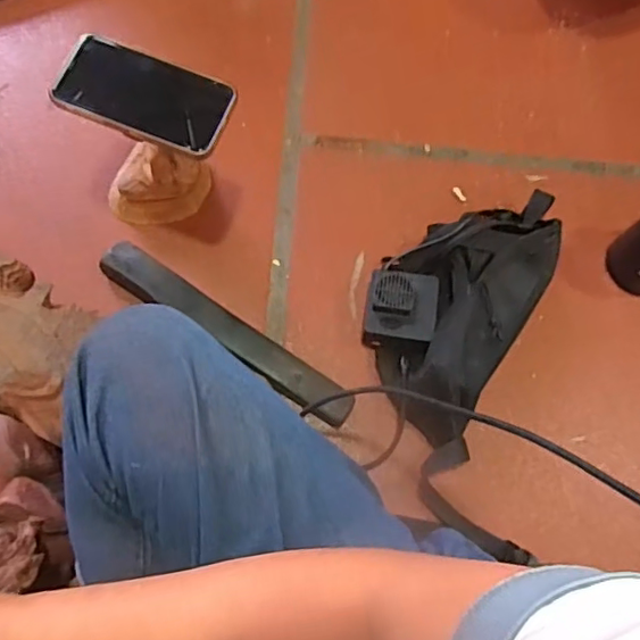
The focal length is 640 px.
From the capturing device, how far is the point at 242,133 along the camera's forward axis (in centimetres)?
75.7

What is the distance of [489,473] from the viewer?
0.649 meters

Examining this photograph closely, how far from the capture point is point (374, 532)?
45.5 cm

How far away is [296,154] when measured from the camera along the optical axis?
2.489 feet

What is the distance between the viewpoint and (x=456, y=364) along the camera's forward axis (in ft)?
2.010

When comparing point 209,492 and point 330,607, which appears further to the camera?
point 209,492

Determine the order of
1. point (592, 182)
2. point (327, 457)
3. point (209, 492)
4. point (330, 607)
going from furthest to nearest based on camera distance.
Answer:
point (592, 182) > point (327, 457) > point (209, 492) > point (330, 607)

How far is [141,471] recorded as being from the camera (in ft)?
1.370

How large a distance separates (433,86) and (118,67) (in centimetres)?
40.5

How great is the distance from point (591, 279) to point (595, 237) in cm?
5.4

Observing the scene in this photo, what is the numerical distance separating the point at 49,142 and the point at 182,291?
258mm

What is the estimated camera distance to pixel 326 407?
64.0 cm

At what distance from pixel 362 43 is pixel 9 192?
1.525 feet

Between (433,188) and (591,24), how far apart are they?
329 millimetres

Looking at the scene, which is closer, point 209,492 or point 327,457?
point 209,492

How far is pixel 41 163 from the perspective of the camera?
72.7 centimetres

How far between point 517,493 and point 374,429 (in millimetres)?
156

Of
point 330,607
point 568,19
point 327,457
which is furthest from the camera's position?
point 568,19

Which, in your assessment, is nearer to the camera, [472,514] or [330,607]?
[330,607]

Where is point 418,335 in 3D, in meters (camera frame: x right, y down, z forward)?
(0.099, 0.017, 0.648)

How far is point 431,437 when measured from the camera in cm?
65.1

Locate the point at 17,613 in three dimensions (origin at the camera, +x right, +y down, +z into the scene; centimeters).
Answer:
(-16.0, 15.5, 32.4)

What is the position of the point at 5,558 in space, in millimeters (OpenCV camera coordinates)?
(-242, 183, 470)
